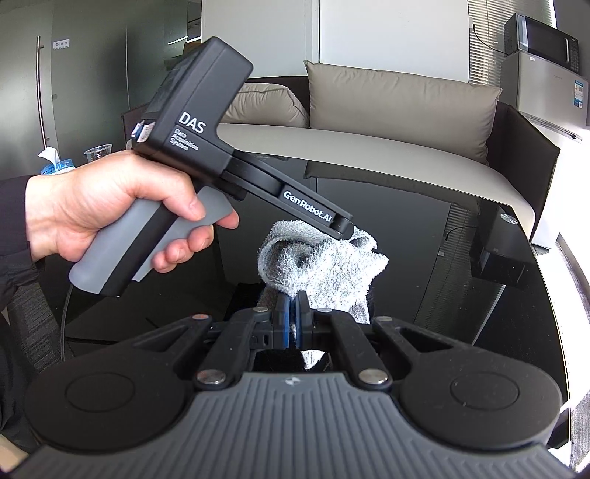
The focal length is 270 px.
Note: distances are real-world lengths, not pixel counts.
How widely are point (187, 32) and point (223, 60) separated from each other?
4.120 meters

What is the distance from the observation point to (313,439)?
1.54 inches

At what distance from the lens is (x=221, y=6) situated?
1.528 m

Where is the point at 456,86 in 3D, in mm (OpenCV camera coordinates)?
(728, -654, 936)

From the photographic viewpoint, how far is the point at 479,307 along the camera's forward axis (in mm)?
217

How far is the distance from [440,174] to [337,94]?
720 millimetres

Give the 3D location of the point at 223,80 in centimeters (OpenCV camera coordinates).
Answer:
(-3.9, -8.5, 13.3)

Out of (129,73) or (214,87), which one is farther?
(129,73)

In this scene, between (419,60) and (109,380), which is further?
(419,60)

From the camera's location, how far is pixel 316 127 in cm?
137.0

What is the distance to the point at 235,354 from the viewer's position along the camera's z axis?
66 millimetres

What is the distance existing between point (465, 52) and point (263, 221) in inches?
58.98

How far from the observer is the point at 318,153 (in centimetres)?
86.4

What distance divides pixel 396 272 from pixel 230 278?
0.169 meters

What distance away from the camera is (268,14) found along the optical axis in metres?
1.435

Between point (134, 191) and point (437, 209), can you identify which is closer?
point (134, 191)

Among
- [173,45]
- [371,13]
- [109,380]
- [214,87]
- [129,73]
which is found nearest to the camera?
[109,380]

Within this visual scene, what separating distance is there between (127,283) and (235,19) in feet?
7.054

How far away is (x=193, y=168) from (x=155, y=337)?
0.335ft

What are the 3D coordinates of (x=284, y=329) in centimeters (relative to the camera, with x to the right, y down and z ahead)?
(-0.3, 3.6, 9.8)

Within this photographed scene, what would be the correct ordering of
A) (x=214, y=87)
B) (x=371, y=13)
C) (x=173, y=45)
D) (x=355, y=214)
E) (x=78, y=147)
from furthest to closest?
(x=173, y=45) → (x=78, y=147) → (x=371, y=13) → (x=355, y=214) → (x=214, y=87)

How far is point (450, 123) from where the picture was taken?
39.11 inches

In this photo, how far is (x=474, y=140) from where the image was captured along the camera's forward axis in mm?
978
